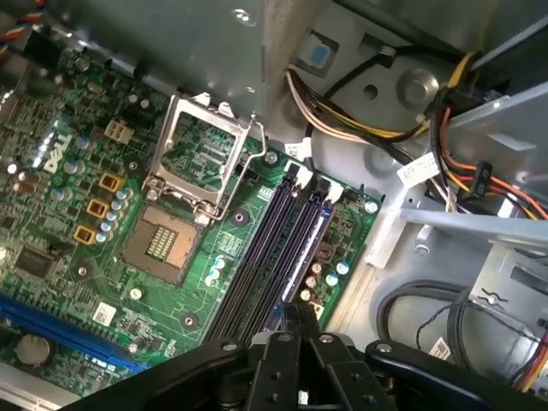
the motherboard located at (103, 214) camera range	20.6 centimeters
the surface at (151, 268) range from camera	21.4 centimeters
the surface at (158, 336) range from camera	21.8 centimeters
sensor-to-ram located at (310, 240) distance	20.6 centimeters
